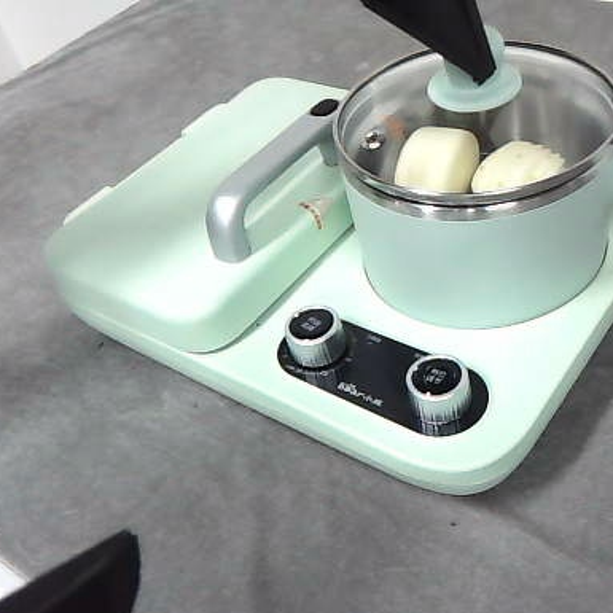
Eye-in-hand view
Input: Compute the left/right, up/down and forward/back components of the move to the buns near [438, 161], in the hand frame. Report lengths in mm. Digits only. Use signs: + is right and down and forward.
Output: (31, -40, 328)
